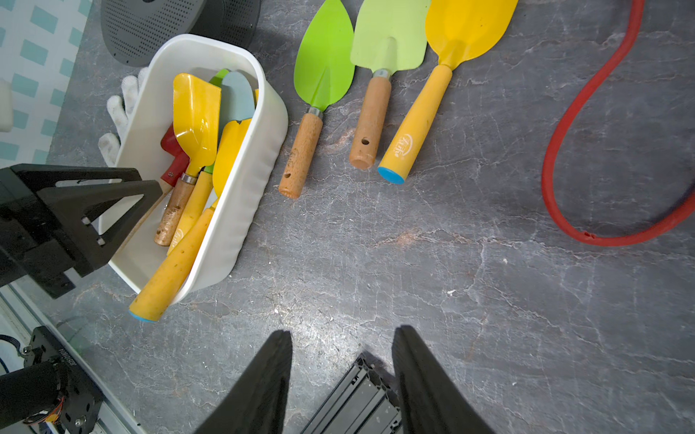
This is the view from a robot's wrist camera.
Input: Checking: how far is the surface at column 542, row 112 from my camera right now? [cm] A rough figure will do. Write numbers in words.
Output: Twenty centimetres
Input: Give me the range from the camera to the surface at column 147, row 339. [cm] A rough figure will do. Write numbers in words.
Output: Thirty-three centimetres
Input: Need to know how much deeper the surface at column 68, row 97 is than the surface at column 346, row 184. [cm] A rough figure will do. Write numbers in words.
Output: Twenty-two centimetres
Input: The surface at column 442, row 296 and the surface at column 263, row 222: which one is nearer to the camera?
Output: The surface at column 442, row 296
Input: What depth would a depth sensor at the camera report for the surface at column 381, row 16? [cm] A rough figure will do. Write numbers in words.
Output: Twenty-five centimetres
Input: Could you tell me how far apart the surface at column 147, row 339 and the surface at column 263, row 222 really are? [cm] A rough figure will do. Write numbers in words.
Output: Twenty-three centimetres
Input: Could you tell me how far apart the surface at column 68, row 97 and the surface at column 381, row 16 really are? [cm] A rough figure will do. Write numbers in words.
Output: Sixty-one centimetres
